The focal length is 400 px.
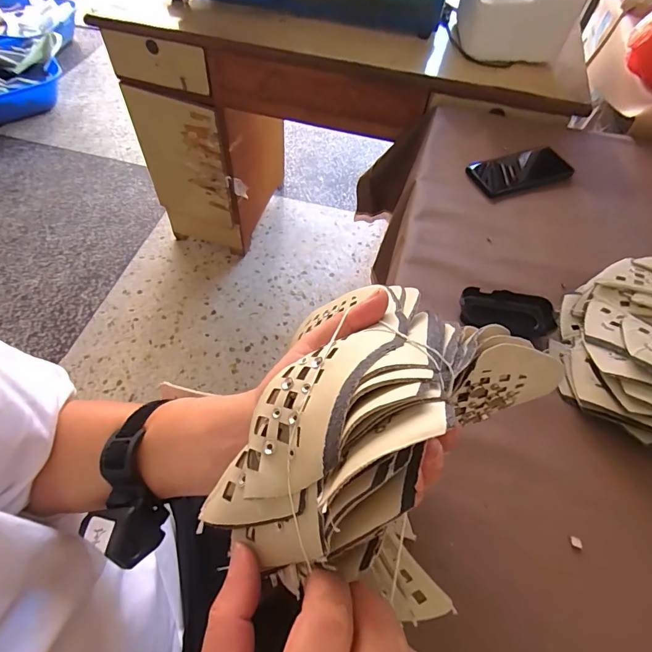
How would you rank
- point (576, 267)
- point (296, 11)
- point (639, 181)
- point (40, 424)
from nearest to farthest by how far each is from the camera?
1. point (40, 424)
2. point (576, 267)
3. point (639, 181)
4. point (296, 11)

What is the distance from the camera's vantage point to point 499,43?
78.1 centimetres

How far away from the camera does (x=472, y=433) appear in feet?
1.471

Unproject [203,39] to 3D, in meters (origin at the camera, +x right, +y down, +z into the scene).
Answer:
(-0.269, -0.622, 0.818)

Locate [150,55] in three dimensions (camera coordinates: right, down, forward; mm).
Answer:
(-413, -633, 875)

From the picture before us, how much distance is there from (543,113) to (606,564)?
74.7 centimetres

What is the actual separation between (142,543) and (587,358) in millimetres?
484

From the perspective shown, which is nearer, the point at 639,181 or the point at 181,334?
the point at 639,181

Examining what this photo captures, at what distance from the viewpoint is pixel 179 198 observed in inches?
48.88

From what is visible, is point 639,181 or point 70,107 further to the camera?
point 70,107

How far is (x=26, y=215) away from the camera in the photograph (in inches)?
56.71

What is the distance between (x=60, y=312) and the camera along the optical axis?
1258 millimetres

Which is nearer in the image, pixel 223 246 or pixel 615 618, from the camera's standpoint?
pixel 615 618

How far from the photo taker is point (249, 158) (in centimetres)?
136.0

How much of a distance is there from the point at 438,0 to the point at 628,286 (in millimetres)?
690

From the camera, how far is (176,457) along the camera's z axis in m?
0.280

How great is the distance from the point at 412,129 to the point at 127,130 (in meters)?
1.500

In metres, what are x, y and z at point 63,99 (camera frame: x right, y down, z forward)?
(-1.277, -1.105, 1.798)

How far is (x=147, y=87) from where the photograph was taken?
0.951 m

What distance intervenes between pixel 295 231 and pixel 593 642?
1.357 meters

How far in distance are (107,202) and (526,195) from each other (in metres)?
1.503

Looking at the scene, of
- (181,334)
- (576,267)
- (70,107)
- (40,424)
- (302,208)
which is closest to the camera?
(40,424)

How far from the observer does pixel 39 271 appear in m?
1.316
